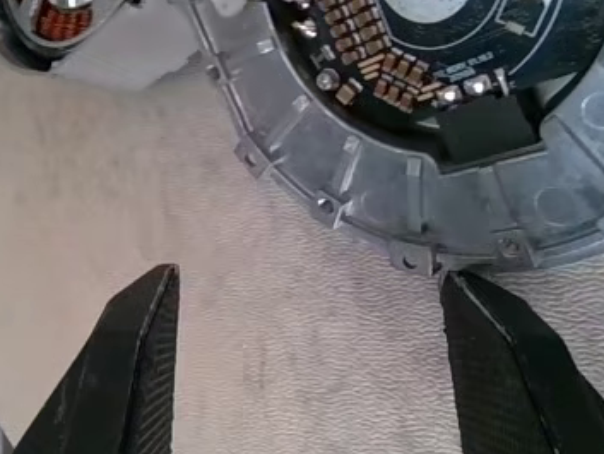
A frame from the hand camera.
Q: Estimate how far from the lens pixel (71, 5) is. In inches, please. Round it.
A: 6 inches
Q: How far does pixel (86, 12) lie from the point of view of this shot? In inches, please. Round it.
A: 6 inches
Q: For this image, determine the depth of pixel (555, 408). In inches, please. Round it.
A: 3 inches
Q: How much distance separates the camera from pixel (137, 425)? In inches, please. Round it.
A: 3 inches
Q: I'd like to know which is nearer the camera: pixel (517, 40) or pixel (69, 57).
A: Pixel (517, 40)
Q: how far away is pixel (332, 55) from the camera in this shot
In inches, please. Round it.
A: 4 inches
